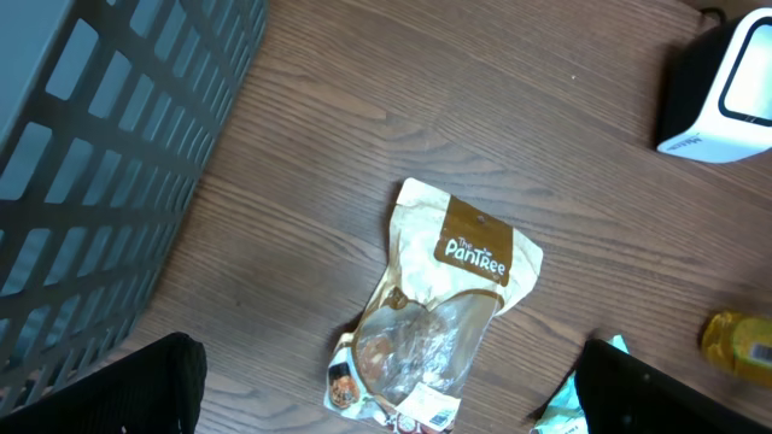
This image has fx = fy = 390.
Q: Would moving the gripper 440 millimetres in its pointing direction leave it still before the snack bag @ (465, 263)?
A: nope
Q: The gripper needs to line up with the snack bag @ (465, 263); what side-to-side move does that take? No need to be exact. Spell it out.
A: right: sixty-six millimetres
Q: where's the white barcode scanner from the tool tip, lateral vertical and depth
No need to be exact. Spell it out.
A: right: two hundred ninety-nine millimetres, up: six millimetres and forward: two hundred eighty-nine millimetres
